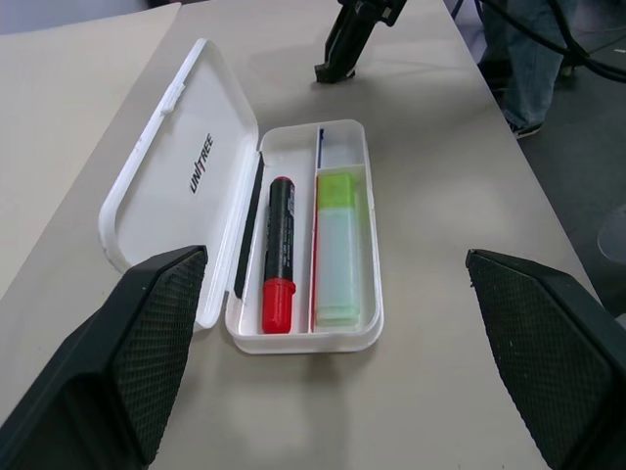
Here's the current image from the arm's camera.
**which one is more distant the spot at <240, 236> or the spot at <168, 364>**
spot at <240, 236>

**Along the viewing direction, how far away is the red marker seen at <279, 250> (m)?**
0.235

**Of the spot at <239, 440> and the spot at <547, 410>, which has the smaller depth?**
spot at <547, 410>

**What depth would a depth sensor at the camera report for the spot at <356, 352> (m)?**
0.203

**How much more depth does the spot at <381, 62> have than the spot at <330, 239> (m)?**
0.161

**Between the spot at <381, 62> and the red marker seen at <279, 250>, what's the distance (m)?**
0.269

